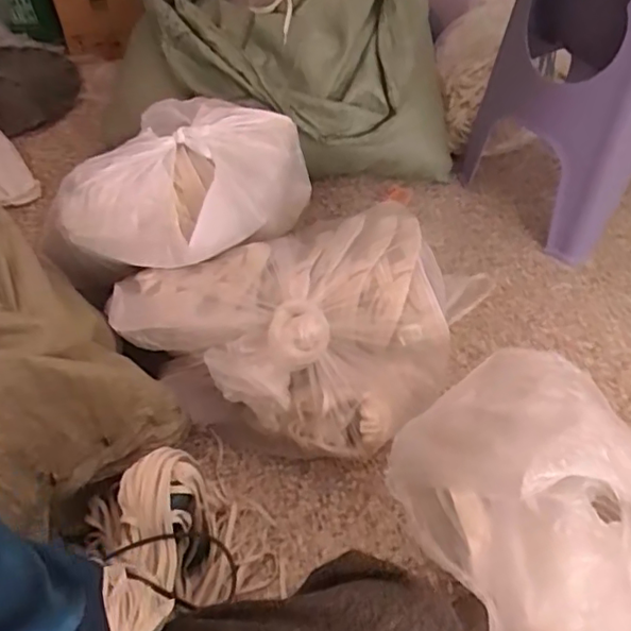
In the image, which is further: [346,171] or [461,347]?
[346,171]

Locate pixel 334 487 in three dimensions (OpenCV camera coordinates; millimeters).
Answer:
(29, 253, 917)

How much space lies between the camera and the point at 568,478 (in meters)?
0.54

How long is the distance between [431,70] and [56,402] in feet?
2.96

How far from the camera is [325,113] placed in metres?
1.09

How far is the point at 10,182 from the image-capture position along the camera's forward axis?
1.30 metres

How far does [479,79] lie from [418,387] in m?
0.67

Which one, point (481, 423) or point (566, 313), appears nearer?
point (481, 423)

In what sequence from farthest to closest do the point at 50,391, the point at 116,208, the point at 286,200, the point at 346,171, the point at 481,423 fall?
the point at 346,171 → the point at 286,200 → the point at 116,208 → the point at 50,391 → the point at 481,423

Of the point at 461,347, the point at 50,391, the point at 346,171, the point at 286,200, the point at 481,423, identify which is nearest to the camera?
the point at 481,423

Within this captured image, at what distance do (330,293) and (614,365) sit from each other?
1.736 ft

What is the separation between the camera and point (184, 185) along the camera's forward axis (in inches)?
34.43

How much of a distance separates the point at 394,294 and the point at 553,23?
0.63 m

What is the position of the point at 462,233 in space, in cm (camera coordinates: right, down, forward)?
(29.4, -16.4, 120.6)

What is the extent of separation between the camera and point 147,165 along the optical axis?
0.85 m

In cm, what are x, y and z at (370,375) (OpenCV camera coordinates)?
(8.1, 8.7, 89.7)

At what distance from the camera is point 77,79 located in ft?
4.99

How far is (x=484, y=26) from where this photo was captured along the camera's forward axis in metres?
1.24

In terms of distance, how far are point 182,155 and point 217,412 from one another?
380 mm

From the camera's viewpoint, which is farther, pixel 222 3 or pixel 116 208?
pixel 222 3

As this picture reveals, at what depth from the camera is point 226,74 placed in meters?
1.08

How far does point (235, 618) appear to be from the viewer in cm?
41.2

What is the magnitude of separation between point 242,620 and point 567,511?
0.935 ft
